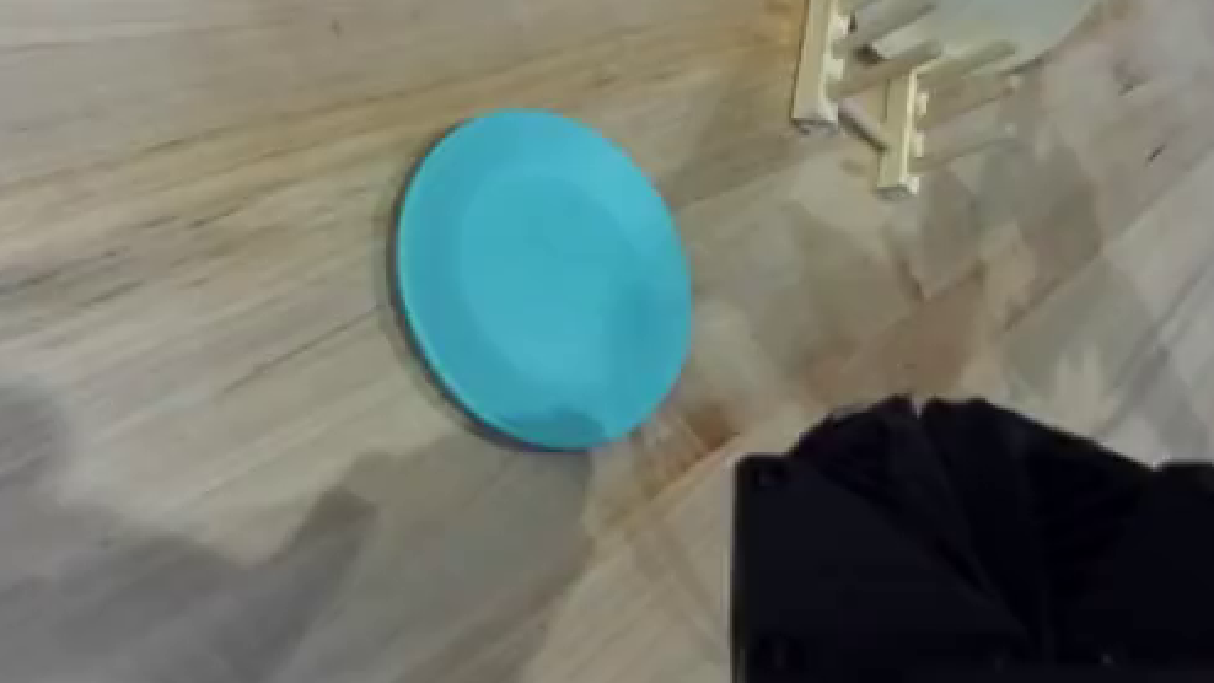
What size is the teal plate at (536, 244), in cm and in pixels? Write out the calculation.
Physical size ≈ 11.3 cm
Edges: (487, 115), (597, 444)
Size in the image = √((597 - 487)² + (444 - 115)²) = 347 px
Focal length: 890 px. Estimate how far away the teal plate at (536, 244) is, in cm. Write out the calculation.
Depth = focal length × physical size / size in the image = 890 × 11.3 / 347 = 29.0 cm
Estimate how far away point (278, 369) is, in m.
0.240
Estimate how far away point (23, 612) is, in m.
0.195
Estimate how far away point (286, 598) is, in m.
0.232
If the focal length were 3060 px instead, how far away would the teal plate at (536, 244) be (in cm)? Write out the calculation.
Depth = focal length × physical size / size in the image = 3060 × 11.3 / 347 = 99.6 cm
